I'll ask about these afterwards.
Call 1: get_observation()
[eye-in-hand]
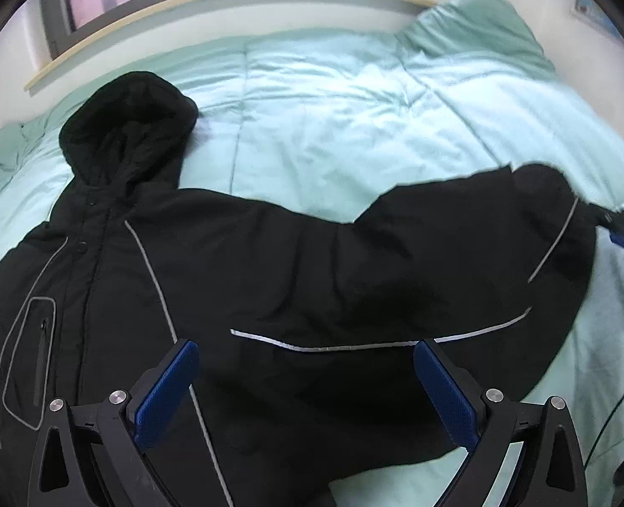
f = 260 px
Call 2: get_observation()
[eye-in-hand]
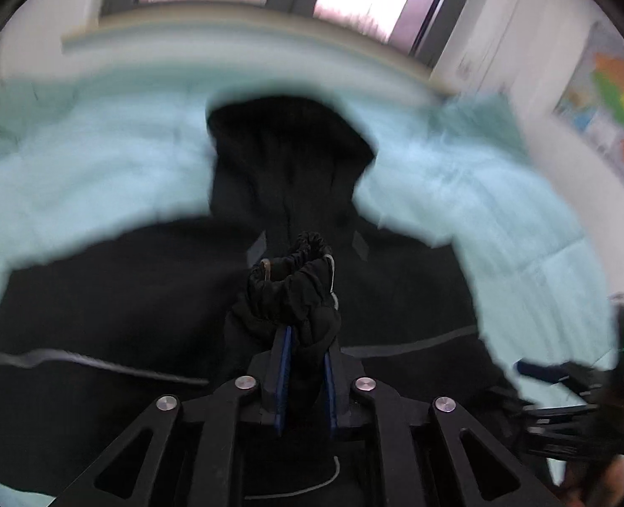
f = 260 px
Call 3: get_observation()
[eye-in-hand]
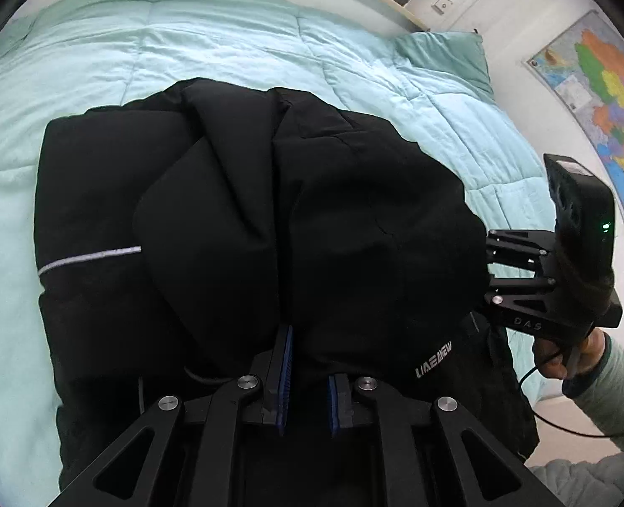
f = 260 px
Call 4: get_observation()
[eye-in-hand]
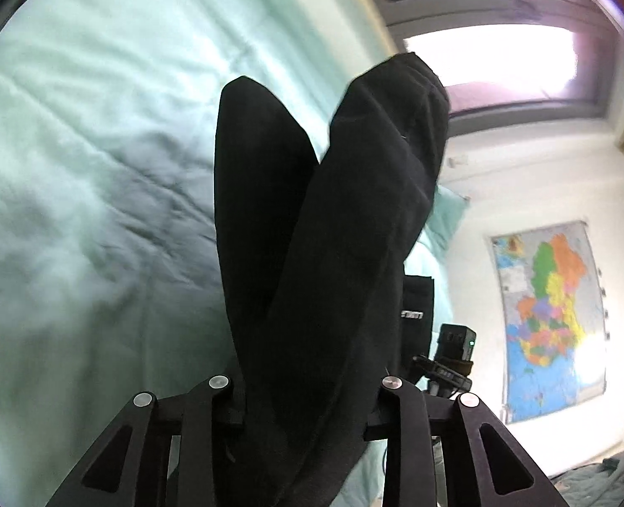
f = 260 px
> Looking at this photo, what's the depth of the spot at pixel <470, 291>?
943 mm
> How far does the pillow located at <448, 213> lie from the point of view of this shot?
893 mm
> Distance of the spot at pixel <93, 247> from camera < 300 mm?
yes
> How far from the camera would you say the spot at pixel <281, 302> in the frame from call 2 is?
104 mm
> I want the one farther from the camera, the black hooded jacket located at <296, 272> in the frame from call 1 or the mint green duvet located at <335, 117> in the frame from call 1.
the mint green duvet
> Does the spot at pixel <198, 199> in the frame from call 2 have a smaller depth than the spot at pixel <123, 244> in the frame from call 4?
no
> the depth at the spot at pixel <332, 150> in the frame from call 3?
111 mm
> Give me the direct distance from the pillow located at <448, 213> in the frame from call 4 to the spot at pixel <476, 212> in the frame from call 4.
219 mm
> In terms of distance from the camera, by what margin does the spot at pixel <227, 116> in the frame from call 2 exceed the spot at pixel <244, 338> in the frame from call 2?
206 mm
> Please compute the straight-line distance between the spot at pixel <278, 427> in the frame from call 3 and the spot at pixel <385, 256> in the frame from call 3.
74 mm
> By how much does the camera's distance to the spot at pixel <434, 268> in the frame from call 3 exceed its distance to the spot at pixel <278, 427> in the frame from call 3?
47 mm
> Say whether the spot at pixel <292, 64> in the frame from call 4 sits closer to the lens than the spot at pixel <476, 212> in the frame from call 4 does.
yes
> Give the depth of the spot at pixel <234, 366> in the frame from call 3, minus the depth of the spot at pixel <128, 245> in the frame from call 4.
-43 mm
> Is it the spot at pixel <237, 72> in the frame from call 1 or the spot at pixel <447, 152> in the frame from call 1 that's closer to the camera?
the spot at pixel <447, 152> in the frame from call 1
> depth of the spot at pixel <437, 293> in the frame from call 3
112 mm
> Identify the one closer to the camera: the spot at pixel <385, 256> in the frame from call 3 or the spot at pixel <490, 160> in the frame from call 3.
the spot at pixel <385, 256> in the frame from call 3
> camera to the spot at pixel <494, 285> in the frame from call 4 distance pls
895 mm
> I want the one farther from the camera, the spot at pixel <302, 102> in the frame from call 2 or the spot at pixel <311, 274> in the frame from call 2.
the spot at pixel <302, 102> in the frame from call 2
